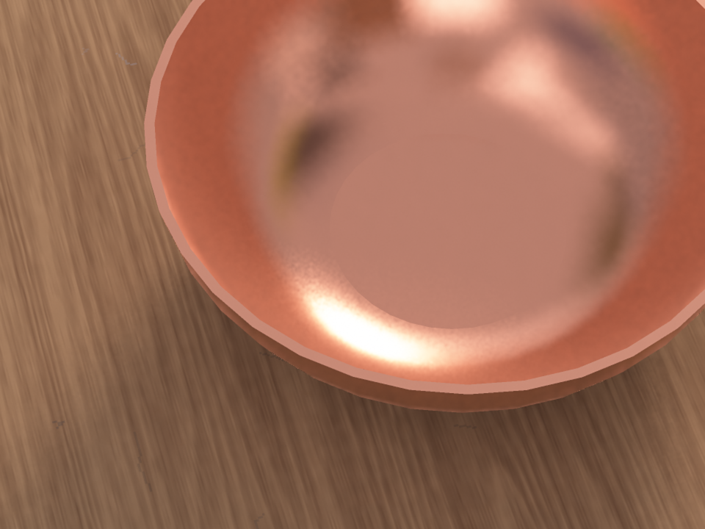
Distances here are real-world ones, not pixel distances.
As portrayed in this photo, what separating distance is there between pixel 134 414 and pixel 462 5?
6.66 inches

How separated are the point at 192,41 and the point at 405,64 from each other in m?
0.078

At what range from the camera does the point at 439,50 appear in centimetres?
76.4

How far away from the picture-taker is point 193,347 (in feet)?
2.356

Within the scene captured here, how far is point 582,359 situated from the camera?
69.6cm

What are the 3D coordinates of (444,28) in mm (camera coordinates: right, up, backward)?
(29, 75, -763)

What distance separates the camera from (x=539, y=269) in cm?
73.1

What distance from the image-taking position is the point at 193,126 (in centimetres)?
72.2

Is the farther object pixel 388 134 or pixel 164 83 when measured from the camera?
pixel 388 134

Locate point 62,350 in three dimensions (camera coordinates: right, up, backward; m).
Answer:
(-0.086, -0.026, -0.716)

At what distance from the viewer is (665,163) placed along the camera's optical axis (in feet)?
2.411

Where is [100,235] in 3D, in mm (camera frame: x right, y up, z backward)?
(-77, 9, -740)

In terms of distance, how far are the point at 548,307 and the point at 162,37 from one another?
0.160 m

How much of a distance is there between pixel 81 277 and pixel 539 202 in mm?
142

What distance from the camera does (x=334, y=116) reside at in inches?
29.79

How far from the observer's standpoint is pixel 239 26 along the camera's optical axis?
2.416ft

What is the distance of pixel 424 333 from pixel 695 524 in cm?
9.8

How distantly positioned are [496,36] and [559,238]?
71 millimetres

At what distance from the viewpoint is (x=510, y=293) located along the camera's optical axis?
72.6 cm
